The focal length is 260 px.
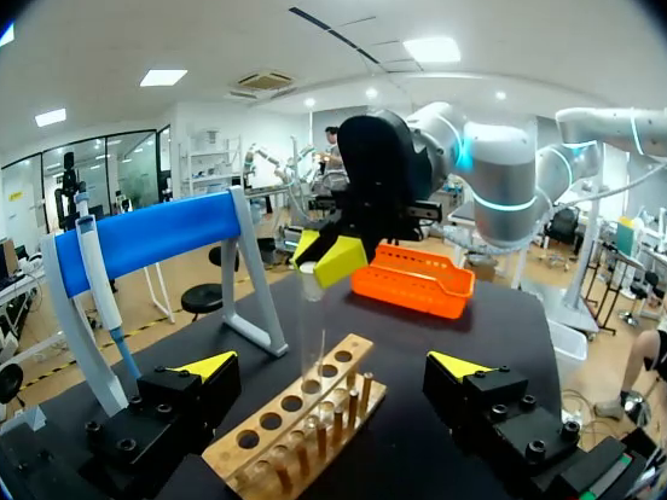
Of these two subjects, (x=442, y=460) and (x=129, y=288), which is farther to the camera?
(x=129, y=288)

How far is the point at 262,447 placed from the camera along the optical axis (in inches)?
6.53

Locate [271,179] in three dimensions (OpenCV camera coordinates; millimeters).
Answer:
(-1349, -1553, 5353)

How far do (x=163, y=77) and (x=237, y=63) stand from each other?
109.2 centimetres

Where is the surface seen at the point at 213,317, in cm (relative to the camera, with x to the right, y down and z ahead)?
(-26.1, 14.4, 50.0)

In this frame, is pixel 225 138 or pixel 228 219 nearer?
pixel 228 219

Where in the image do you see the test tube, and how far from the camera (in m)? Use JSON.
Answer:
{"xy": [315, 324], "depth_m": 0.206}

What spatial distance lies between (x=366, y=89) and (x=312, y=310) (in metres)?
4.854

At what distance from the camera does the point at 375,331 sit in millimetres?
468

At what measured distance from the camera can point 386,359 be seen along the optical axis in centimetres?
39.5

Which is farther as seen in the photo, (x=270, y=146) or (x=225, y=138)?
(x=270, y=146)

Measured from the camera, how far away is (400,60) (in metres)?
2.757

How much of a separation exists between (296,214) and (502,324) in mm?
2832

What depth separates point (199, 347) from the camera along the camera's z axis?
0.406 meters

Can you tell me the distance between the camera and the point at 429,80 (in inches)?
122.69

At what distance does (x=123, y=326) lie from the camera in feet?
4.973

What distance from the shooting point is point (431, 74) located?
2907 millimetres

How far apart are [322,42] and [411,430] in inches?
133.36
